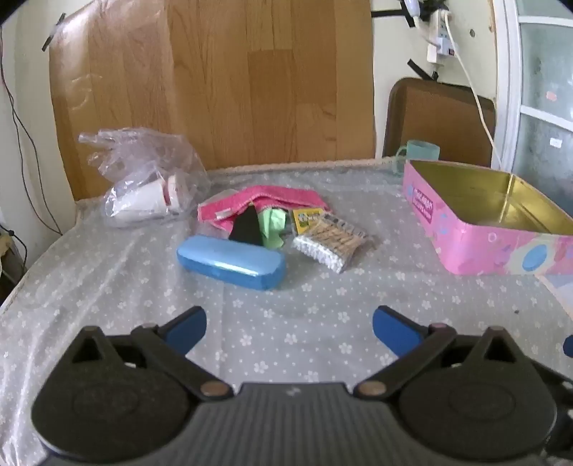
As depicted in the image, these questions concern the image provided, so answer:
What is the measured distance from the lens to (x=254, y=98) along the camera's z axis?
1.522 ft

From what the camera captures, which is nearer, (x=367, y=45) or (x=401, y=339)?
(x=401, y=339)

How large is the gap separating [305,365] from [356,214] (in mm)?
290

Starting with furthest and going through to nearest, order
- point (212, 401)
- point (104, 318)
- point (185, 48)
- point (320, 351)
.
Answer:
point (185, 48) → point (104, 318) → point (320, 351) → point (212, 401)

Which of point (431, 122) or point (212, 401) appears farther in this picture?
point (431, 122)

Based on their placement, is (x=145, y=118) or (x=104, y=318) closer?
(x=104, y=318)

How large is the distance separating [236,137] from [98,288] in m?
0.39

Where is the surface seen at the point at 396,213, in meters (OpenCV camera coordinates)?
(0.180, -0.052, 0.435)

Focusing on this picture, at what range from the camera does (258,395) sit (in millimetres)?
56

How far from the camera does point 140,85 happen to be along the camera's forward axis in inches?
15.62

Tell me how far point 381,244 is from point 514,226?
34.5 centimetres

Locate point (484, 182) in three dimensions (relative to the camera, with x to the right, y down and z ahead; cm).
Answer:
(44.7, -14.2, 49.1)

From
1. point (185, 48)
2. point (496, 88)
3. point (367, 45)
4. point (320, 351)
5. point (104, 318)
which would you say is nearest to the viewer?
point (320, 351)

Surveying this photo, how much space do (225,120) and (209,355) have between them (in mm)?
440

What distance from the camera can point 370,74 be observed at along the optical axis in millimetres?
463

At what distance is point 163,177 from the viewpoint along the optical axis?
442mm

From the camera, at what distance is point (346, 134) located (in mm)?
537

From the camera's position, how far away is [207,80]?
0.42 meters

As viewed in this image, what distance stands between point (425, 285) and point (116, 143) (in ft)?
1.90

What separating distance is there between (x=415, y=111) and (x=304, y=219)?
38.6cm

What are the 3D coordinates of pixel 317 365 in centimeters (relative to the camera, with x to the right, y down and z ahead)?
(2.0, 10.3, 20.7)

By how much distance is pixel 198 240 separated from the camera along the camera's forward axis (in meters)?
0.32

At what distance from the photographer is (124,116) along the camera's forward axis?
1.407 ft
